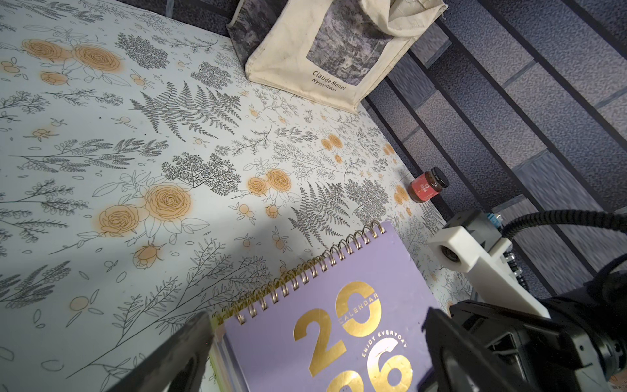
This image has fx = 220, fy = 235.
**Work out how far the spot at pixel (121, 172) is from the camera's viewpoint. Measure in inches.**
Approx. 8.5 inches

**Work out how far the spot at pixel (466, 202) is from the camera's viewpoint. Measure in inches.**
Approx. 26.1 inches

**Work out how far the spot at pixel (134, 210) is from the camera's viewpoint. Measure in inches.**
Approx. 8.1 inches

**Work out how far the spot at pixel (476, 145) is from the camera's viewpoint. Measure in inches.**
Approx. 24.4 inches

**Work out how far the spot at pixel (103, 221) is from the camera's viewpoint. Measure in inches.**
Approx. 7.4 inches

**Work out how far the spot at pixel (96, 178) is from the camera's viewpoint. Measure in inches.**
Approx. 7.9 inches

